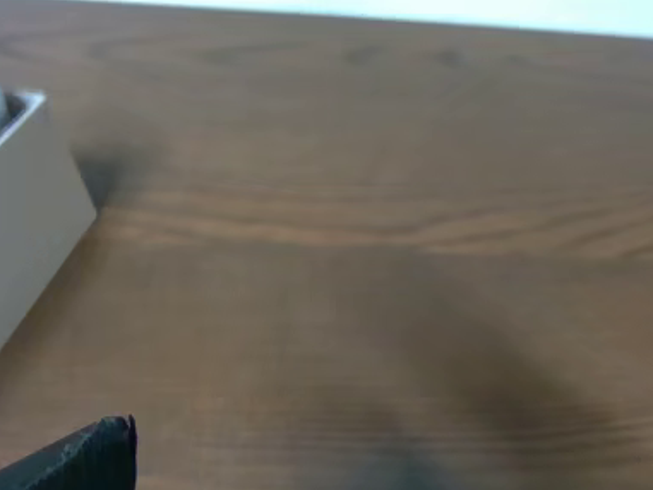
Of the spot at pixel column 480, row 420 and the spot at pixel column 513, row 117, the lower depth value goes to the spot at pixel column 480, row 420.
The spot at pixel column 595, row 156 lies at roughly 43.7 centimeters from the camera.
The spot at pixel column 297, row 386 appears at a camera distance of 30.3 centimeters.
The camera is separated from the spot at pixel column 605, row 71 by 53.1 centimeters.
